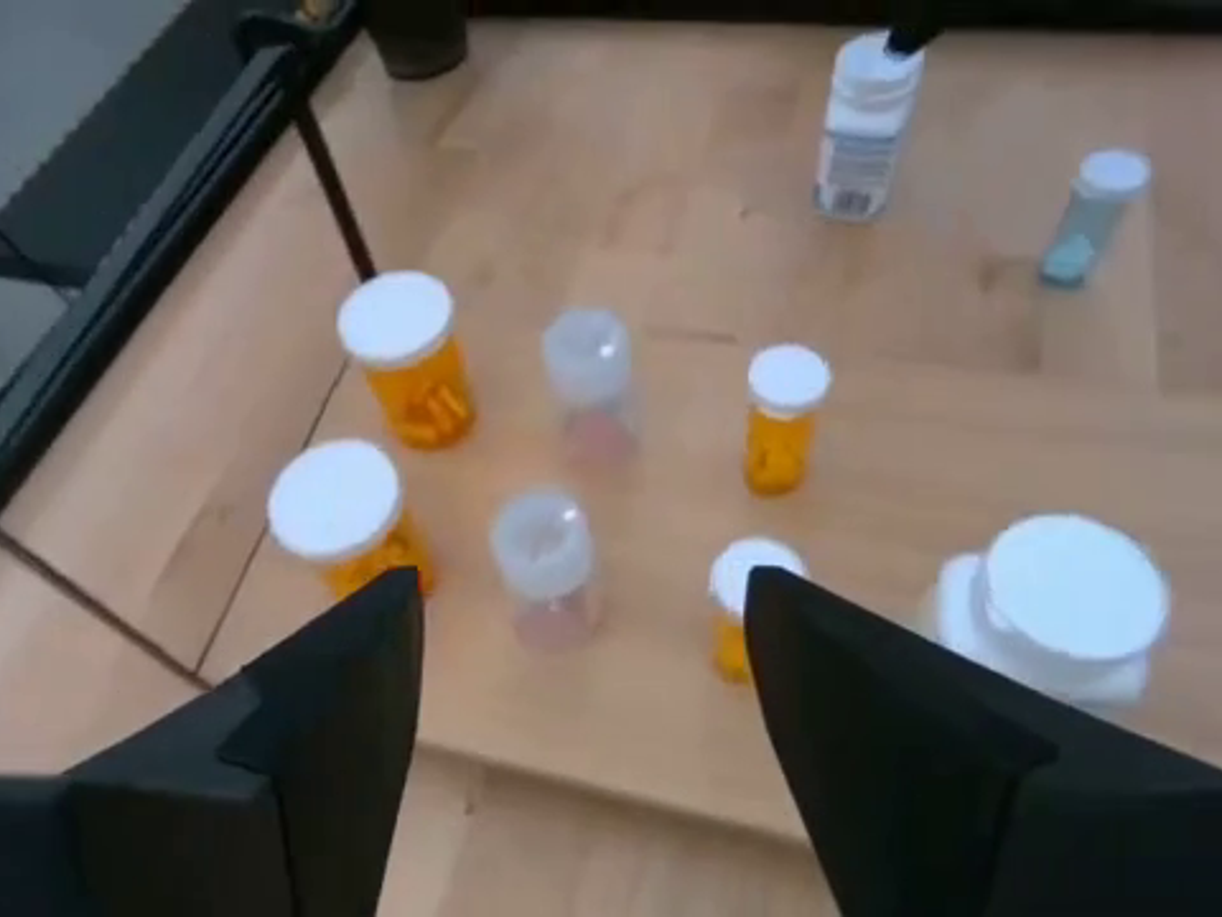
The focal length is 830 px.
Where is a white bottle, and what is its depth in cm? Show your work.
Pixel: (874, 75)
Edge pixels: (826, 119), (901, 134)
Span in the image = √((901 − 826)² + (134 − 119)²) = 76 px
True span ≈ 3.7 cm
Distance = focal length × true span / span in the image = 830 × 3.7 / 76 = 40.4 cm
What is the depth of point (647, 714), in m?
0.28
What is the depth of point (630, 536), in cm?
32.1
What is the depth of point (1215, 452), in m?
0.30
